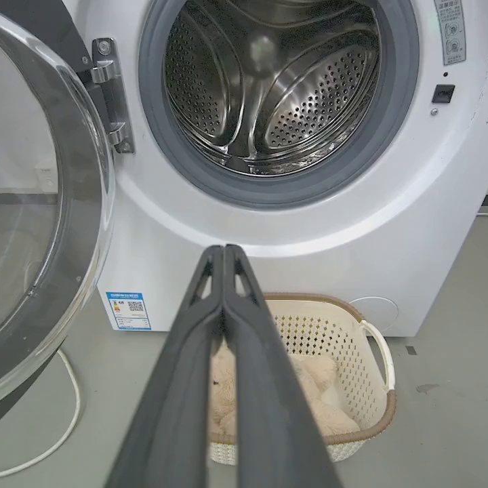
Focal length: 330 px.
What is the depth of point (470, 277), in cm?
81.4
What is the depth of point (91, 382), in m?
0.618
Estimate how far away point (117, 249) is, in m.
0.541
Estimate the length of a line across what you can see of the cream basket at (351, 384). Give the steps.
True size: about 23.1 cm
Edge pixels: (315, 294), (373, 436)
Apparent size = sqrt((373 - 315)^2 + (436 - 294)^2) = 153 px
